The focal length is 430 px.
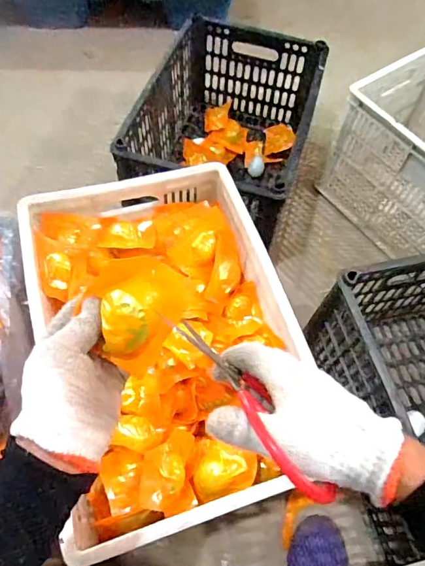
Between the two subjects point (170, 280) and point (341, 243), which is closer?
point (170, 280)

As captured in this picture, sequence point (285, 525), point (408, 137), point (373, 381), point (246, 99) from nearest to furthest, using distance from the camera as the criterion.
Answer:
point (373, 381) → point (285, 525) → point (408, 137) → point (246, 99)

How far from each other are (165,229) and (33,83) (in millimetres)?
815

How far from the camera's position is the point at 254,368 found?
1.135ft

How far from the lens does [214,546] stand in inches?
25.37

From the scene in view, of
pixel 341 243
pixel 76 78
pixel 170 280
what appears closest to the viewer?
pixel 170 280

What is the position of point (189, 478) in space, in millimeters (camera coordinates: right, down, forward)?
(-28, 237, 525)

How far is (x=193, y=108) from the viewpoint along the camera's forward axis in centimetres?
109.6

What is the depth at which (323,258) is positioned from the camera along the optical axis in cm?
92.1

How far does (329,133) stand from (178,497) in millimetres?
905

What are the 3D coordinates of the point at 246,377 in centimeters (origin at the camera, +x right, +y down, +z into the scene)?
(2.8, 7.8, 35.9)

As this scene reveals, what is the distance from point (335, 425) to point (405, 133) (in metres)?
0.622

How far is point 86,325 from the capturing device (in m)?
0.331

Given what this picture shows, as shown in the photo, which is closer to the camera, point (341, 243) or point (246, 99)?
point (341, 243)

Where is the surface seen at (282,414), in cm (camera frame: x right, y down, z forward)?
(5.1, 9.6, 31.5)

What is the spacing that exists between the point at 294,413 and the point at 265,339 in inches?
11.25

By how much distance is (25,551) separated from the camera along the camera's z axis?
0.925 feet

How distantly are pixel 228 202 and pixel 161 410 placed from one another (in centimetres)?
31.8

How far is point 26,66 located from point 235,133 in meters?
0.647

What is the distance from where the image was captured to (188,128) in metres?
1.074

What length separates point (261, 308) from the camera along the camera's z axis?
612 mm

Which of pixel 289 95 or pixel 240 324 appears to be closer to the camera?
pixel 240 324

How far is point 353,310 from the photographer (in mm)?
597
